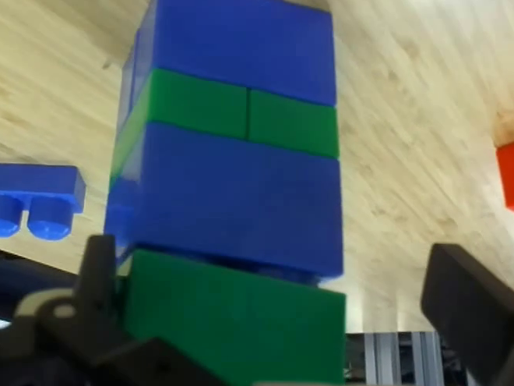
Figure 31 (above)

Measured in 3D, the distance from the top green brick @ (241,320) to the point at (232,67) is 3in.
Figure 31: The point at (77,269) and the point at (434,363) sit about 29in from each other.
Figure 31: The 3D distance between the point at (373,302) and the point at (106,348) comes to 22in.
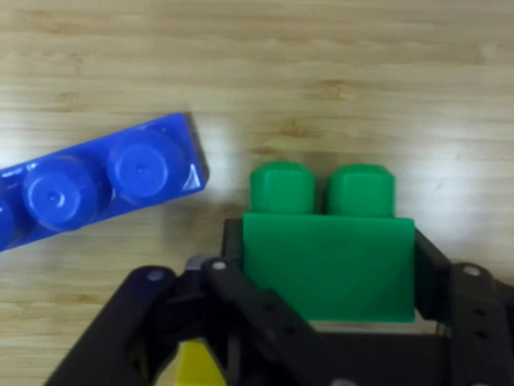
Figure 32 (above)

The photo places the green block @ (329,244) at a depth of 6in.
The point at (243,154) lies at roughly 7in from the camera.
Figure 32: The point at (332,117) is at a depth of 7in.
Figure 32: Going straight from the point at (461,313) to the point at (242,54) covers 5in.
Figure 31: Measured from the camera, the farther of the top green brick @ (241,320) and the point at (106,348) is the top green brick @ (241,320).
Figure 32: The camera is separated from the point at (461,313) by 4in.
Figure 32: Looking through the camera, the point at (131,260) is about 7in away.
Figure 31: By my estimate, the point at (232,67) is 7in from the camera.
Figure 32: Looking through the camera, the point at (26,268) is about 7in away.
